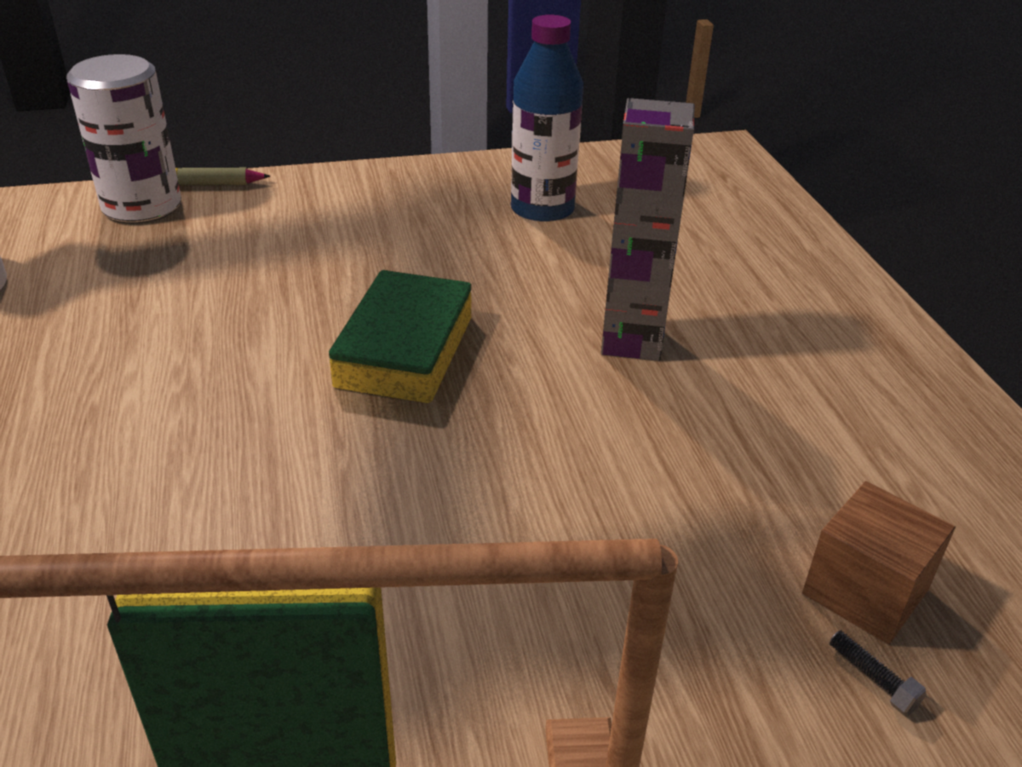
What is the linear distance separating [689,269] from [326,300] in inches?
11.28

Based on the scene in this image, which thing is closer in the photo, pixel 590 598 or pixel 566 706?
pixel 566 706

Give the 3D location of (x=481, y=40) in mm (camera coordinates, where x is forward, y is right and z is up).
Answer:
(2360, -70, 818)

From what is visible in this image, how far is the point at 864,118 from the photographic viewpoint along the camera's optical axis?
312.6 centimetres

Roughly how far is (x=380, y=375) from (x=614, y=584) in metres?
0.21

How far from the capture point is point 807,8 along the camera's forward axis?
3.99 metres

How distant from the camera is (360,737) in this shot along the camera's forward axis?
0.31 meters

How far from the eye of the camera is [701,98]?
305.7 centimetres

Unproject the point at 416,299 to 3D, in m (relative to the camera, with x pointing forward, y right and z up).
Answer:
(0.692, -0.066, 0.059)

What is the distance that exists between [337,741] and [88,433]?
14.94 inches

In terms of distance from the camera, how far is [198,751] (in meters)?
0.32

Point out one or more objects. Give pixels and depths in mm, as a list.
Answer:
- box (646, 226): 630 mm
- can (125, 137): 778 mm

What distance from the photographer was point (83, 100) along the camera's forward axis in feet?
2.49

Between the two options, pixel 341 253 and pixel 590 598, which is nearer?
pixel 590 598

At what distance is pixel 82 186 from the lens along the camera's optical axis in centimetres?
87.8

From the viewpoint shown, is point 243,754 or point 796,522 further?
point 796,522

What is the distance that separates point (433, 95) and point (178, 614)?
7.906ft

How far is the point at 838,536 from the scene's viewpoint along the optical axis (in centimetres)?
49.7
